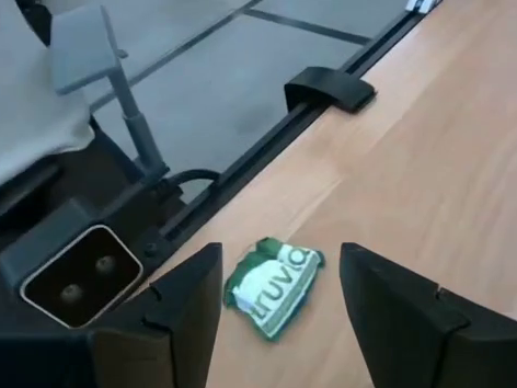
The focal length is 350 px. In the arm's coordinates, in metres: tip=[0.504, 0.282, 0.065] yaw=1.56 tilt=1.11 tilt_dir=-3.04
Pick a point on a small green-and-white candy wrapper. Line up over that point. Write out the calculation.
Small green-and-white candy wrapper: pixel (270, 282)
Spot straight below the gripper: (302, 333)
Error right in the picture ≈ -0.012 m
Error up in the picture ≈ 0.021 m
Picture right, in the arm's axes = (cos(yaw), sin(yaw)) = (cos(1.56), sin(1.56)) = (0.011, 1.000)
Picture up, in the arm's axes = (-sin(yaw), cos(yaw)) = (-1.000, 0.011)
Move = error right * picture right + error up * picture up = -0.012 * (0.011, 1.000) + 0.021 * (-1.000, 0.011) = (-0.021, -0.012) m
Target = tip + move = (0.504, 0.282) + (-0.021, -0.012) = (0.483, 0.270) m
Length of the move = sqrt((-0.021)^2 + (-0.012)^2) = 0.024 m
Already lined up (within 0.02 m)? 0.024 >= 0.02, so no
